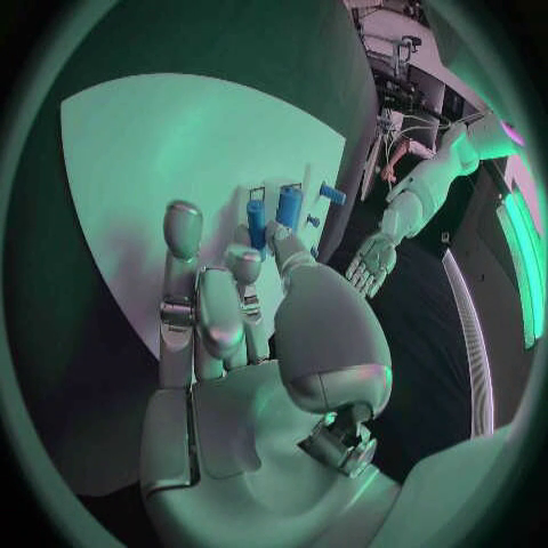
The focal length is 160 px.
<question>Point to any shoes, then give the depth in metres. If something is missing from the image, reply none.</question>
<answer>none</answer>
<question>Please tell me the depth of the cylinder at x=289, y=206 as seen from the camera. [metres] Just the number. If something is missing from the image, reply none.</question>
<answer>0.148</answer>
